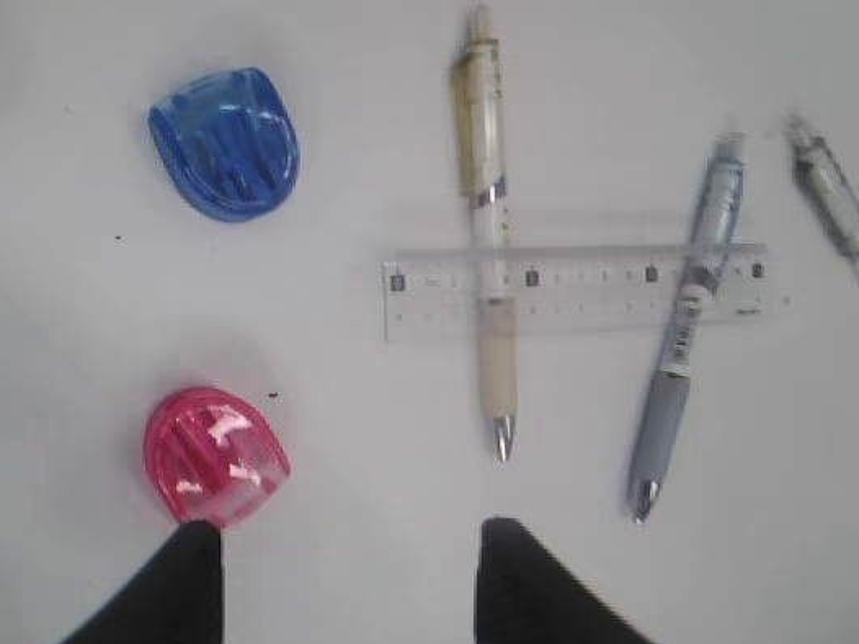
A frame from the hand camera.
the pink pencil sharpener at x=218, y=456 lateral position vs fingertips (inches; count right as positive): -1.5
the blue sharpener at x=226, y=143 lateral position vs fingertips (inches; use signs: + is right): -1.3
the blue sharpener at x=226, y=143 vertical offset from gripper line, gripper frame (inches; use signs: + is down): -2.0
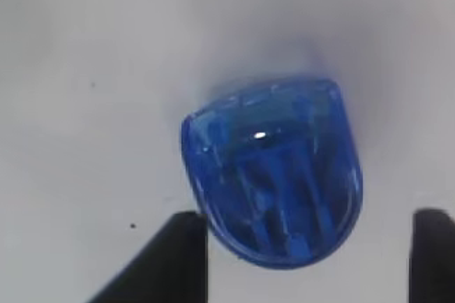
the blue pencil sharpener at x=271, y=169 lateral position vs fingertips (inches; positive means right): -0.3
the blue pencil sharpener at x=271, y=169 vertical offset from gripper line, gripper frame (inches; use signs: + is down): -0.1
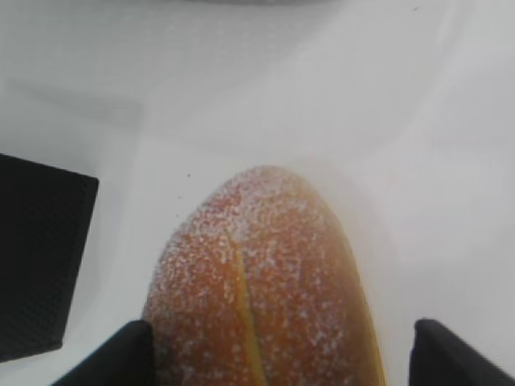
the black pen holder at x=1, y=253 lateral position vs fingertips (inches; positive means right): -3.8
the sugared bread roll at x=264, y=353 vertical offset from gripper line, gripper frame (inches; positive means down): -0.4
